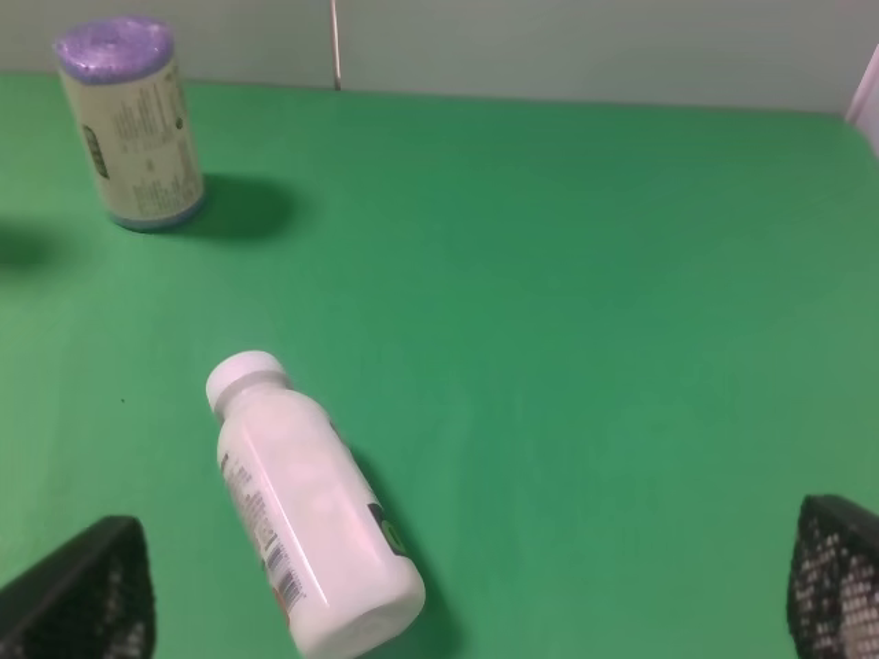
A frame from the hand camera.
What's the left-right separation from the fingertips to the can at (132, 122) (centimetres)? Reply in plain English.
Answer: The left-right offset of the can at (132, 122) with respect to the end effector is 16.7 cm to the left.
How far should I advance the hand so its fingertips are level with the can at (132, 122) (centimetres)? Reply in plain English.
Answer: Depth-wise, along the approach, the can at (132, 122) lies in front of the fingers by 36.3 cm.
